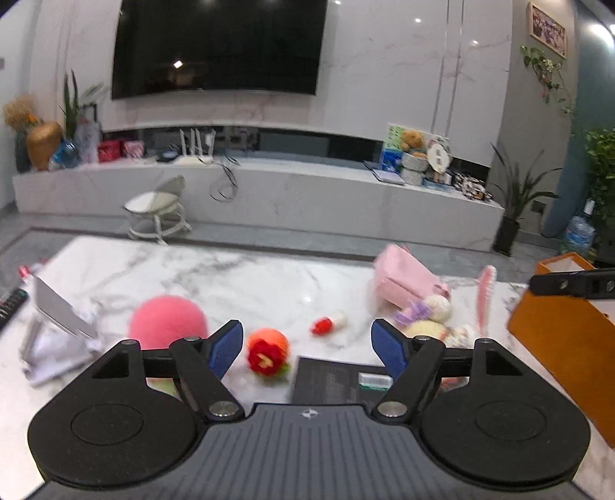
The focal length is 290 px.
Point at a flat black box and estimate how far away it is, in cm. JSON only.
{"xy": [331, 381], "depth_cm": 22.9}
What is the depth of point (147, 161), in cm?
137.0
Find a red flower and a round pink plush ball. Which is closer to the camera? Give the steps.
Red flower: pixel (267, 348), depth ≈ 25.2 cm
Round pink plush ball: pixel (167, 319), depth ≈ 22.3 cm
Depths: 22.3 < 25.2
Closer to the camera: round pink plush ball
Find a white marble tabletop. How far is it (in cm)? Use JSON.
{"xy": [238, 269], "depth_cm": 43.8}
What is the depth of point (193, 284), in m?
0.391
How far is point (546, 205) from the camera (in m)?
1.671
